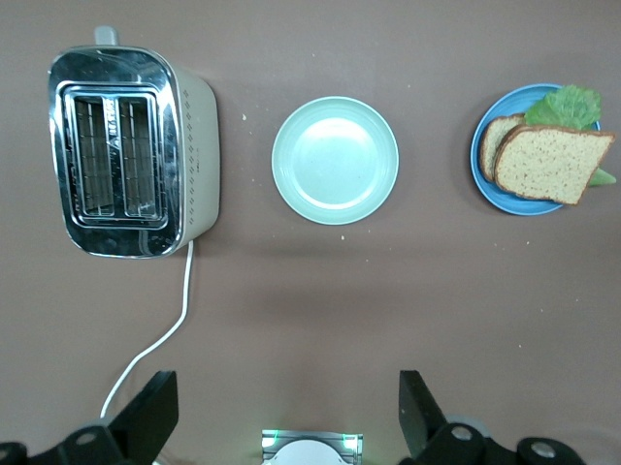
> Is pixel [498, 342] farther from the camera than pixel [561, 33], or is it the other way around?
pixel [498, 342]
> What is the true 3D distance from pixel [498, 342] to pixel [178, 26]? Use metres.
0.757
> How distant is pixel [382, 208] from pixel [173, 209]? Use metres.
0.335
> Depth reading at pixel [382, 208]? Use metres.
0.630
> Let me know the depth of pixel [43, 367]. Use metres.
0.717
> the depth at pixel [178, 26]? Use metres.
0.577
> depth of pixel [227, 112] relative to pixel [173, 209], how much more
Use metres.
0.145
> Not the pixel distance, the real one: how far is pixel [227, 112] from pixel [561, 33]? Use metres.
0.526
